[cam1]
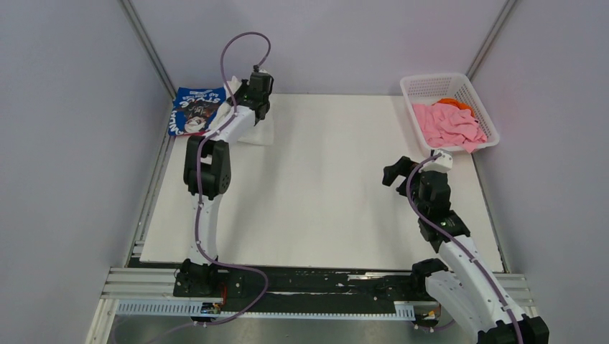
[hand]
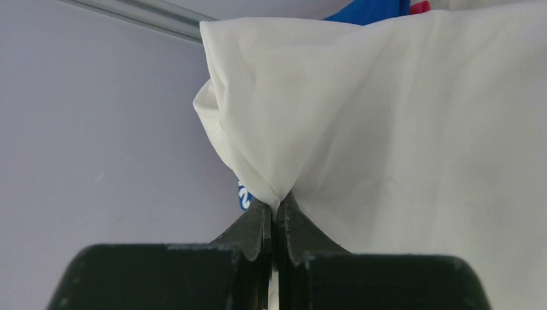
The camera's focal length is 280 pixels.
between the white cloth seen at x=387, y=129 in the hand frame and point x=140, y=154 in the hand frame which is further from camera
point x=140, y=154 in the hand frame

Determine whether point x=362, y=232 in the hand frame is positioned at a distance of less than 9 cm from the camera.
no

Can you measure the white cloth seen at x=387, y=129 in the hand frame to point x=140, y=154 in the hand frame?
approx. 33.1 cm

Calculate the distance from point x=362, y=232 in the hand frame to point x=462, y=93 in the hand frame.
approx. 10.0 cm

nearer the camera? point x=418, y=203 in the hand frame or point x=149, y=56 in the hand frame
point x=418, y=203 in the hand frame

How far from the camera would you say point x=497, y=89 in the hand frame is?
approx. 16.0 cm

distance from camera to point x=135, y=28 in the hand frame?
approx. 35.4 cm

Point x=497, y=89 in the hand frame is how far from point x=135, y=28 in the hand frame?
approx. 38.8 cm

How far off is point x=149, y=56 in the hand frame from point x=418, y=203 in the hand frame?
approx. 36.4 cm

